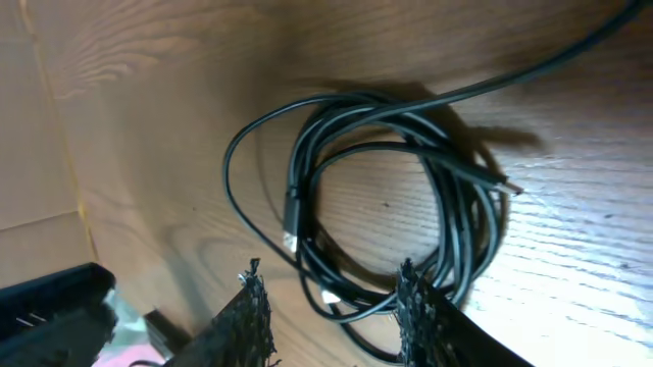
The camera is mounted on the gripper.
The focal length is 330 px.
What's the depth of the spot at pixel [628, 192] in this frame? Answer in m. Maybe 0.117 metres.
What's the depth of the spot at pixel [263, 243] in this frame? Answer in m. Maybe 0.287 metres.
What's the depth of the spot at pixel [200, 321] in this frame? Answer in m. Maybe 0.443 metres.
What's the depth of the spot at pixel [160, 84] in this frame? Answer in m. Maybe 0.346 metres.
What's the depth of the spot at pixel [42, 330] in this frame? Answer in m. Maybe 0.130 metres.
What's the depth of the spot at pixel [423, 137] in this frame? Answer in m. Maybe 0.156 metres.
